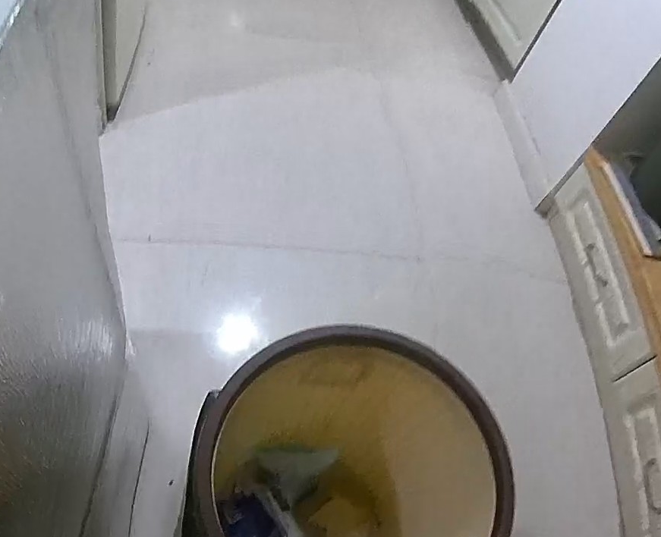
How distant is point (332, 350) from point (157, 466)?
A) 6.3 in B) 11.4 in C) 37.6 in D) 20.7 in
D
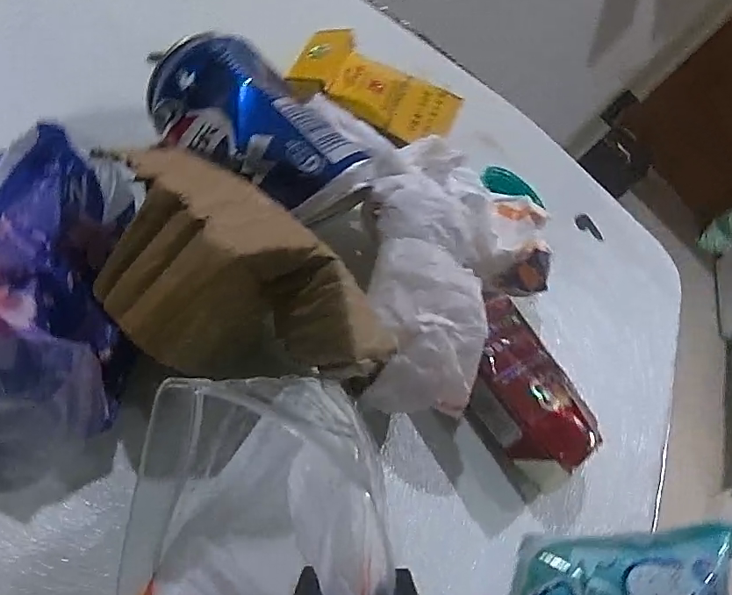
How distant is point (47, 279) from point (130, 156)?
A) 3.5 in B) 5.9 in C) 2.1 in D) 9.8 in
C
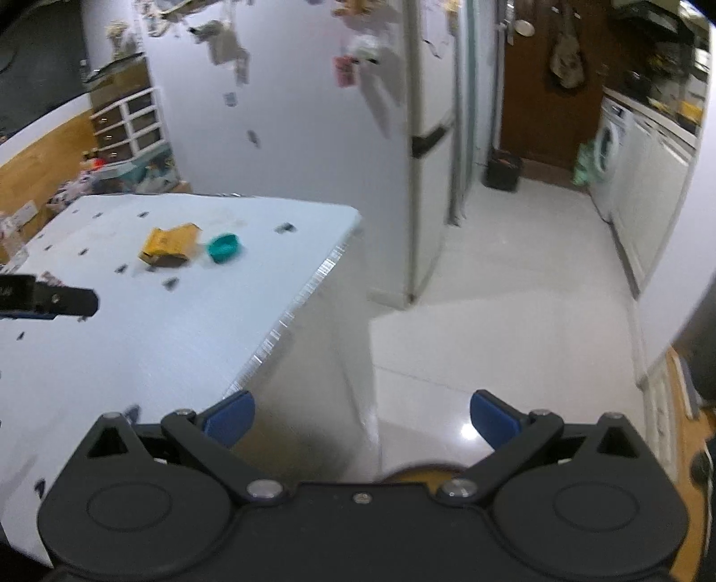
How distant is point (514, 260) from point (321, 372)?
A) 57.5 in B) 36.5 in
A
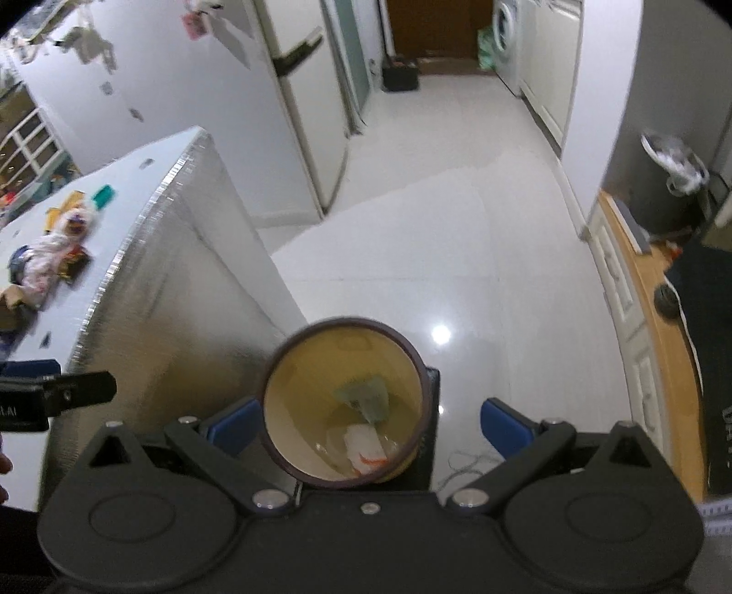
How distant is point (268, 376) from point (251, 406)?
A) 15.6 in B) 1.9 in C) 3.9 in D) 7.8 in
A
